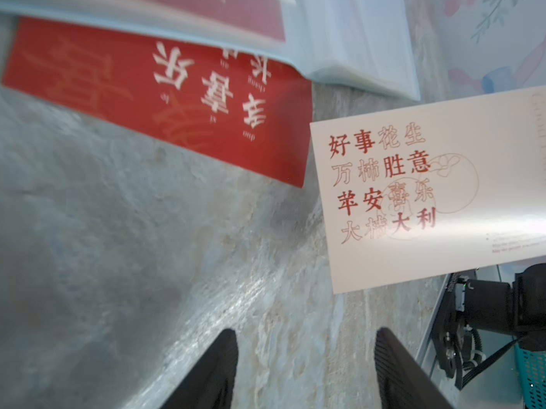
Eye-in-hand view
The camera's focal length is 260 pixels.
Which half of the picture (right or left) would you mask so that the whitish-backed card at (445, 191) stays visible?
A: left B: right
-> A
Which of the whitish-backed card at (445, 191) or the red card at (226, 103) would a wiper moving upward from the image's bottom border reach sooner?
A: the red card B: the whitish-backed card
-> B
In which direction, right or left, would the whitish-backed card at (445, 191) travel across the frame if it were taken away from the middle?
A: left B: right
-> B
Tearing strips off a print of this image starting at its bottom, which of the whitish-backed card at (445, 191) or the red card at (226, 103) is torn away first?
A: the red card B: the whitish-backed card
-> B
